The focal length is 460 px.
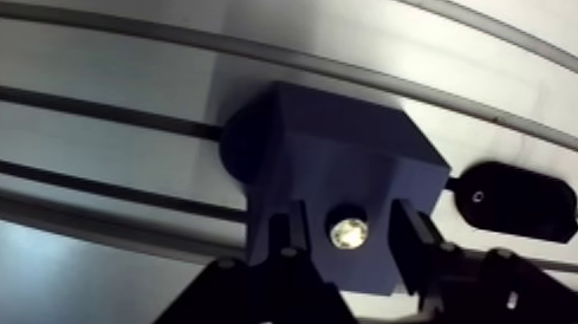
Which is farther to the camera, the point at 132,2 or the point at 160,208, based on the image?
the point at 160,208

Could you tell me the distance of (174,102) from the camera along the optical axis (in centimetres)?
23.8

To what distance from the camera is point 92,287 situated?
0.911 feet

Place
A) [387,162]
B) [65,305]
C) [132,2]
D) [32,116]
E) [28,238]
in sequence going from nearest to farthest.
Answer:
1. [387,162]
2. [132,2]
3. [32,116]
4. [28,238]
5. [65,305]

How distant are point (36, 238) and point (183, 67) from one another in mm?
148

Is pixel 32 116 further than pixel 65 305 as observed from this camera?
No

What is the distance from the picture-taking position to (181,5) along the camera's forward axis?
0.21 meters

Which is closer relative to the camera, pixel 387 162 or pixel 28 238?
pixel 387 162

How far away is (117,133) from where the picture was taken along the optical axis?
243 millimetres

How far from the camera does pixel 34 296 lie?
0.28 meters

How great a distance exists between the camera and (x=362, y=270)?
204 millimetres

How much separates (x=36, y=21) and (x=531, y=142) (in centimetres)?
30.5

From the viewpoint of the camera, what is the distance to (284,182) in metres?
0.18

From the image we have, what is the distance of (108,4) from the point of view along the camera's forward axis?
21.0cm

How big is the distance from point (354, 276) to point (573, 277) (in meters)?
0.25

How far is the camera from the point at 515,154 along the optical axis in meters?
0.27

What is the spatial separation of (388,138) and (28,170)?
0.705 feet

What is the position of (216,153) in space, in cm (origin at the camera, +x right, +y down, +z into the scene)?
(-4.0, -0.5, 25.3)

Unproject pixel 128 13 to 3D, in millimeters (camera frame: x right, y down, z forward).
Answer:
(-82, -77, 214)

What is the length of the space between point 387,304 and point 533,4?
0.22 meters

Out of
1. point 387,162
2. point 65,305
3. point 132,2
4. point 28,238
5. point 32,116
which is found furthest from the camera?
point 65,305

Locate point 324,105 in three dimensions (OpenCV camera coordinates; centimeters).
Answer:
(1.7, -2.7, 21.6)

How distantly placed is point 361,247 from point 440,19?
0.13 metres
